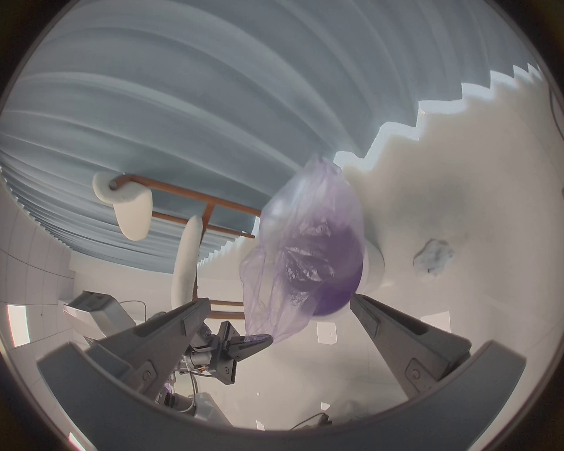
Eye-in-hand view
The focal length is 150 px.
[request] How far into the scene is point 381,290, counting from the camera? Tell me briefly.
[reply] 36.2 centimetres from the camera.
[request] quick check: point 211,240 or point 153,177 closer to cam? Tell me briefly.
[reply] It's point 153,177.
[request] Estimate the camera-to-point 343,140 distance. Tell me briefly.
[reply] Around 45.4 centimetres.
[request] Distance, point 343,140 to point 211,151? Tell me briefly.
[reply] ~45.1 centimetres
